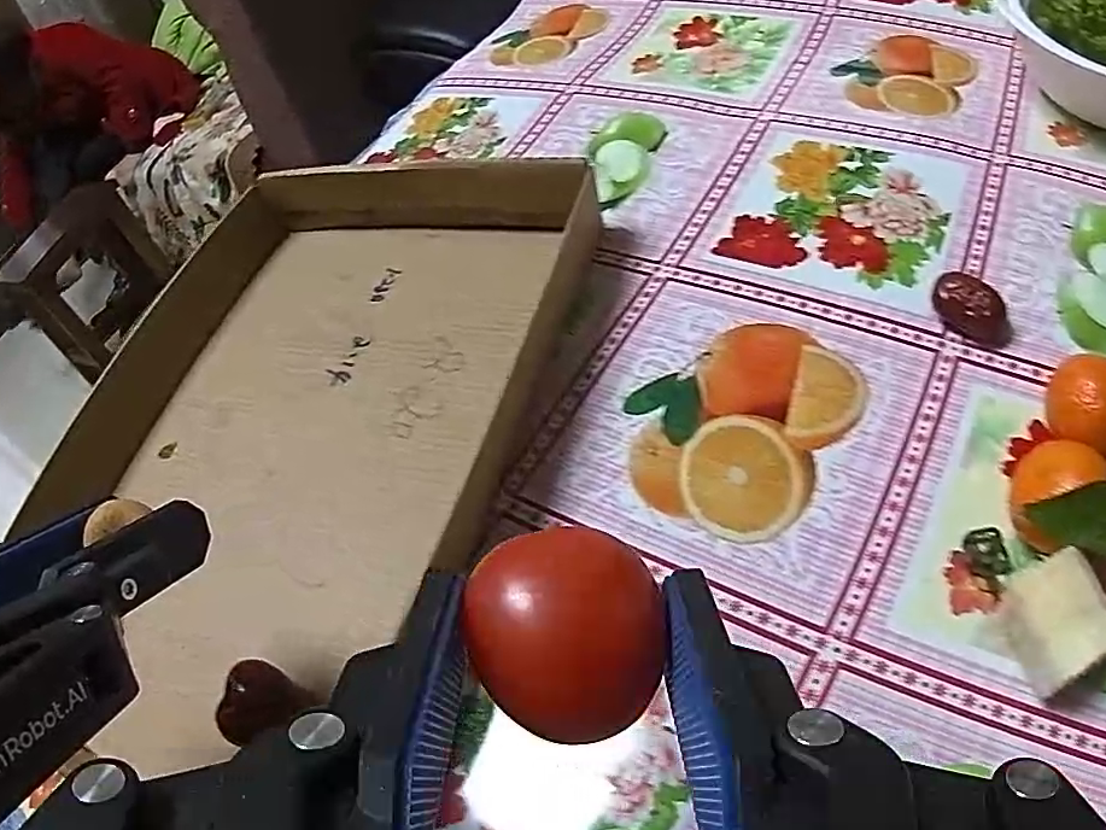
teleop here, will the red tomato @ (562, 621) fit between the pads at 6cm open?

yes

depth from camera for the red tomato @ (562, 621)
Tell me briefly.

About 10.5cm.

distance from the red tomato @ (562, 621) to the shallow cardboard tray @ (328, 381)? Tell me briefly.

roughly 23.9cm

